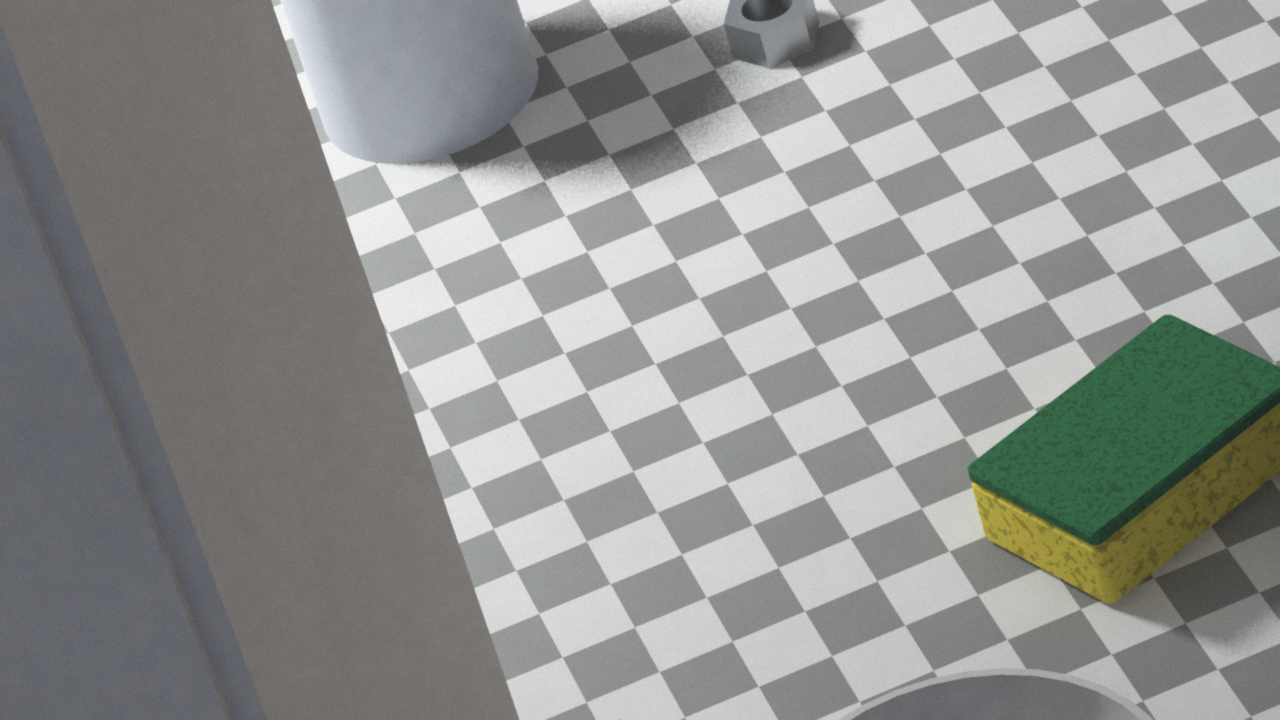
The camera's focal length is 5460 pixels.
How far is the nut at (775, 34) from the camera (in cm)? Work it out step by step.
Real span ~ 3.4 cm
Opposite edges: (727, 34), (816, 34)
Span in pixels = 816 - 727 = 89 px
Depth = focal length * real span / span in pixels = 5460 * 3.4 / 89 = 208.6 cm
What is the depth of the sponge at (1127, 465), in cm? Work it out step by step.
Real span ~ 10.6 cm
Opposite edges: (1016, 554), (1261, 359)
Span in pixels = sqrt((1261 - 1016)**2 + (554 - 359)**2) = 313 px
Depth = focal length * real span / span in pixels = 5460 * 10.6 / 313 = 184.9 cm
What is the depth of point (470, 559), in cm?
192.2
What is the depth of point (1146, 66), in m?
2.054
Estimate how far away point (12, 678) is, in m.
1.304
